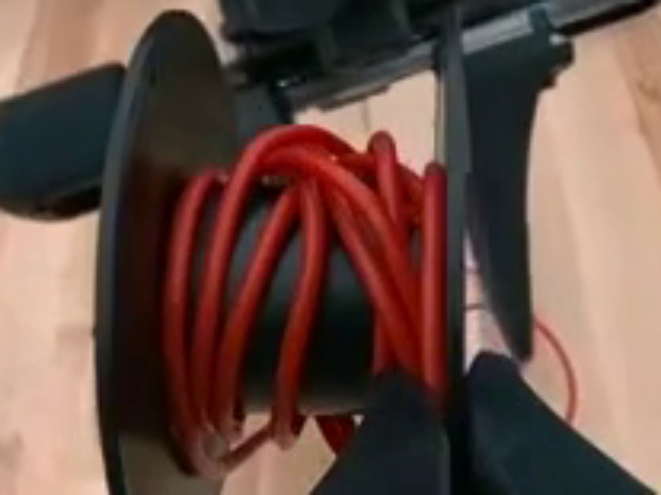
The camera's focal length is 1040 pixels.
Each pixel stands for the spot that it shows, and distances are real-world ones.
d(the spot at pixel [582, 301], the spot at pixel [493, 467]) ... 34cm
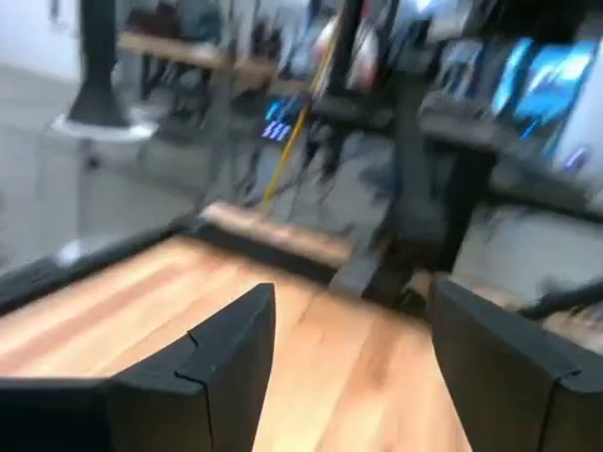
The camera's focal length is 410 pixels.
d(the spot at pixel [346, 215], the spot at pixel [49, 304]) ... 260cm
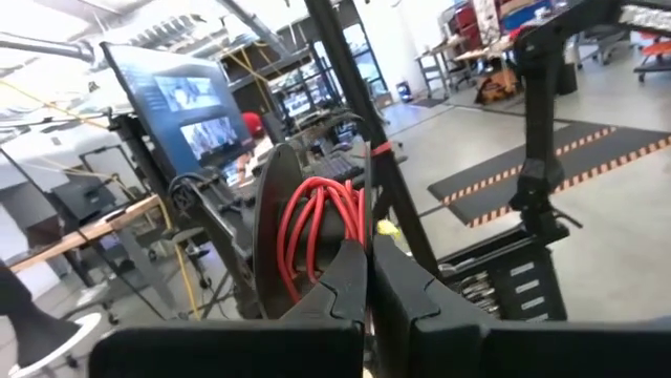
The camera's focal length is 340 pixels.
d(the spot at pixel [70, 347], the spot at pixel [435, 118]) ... 491cm
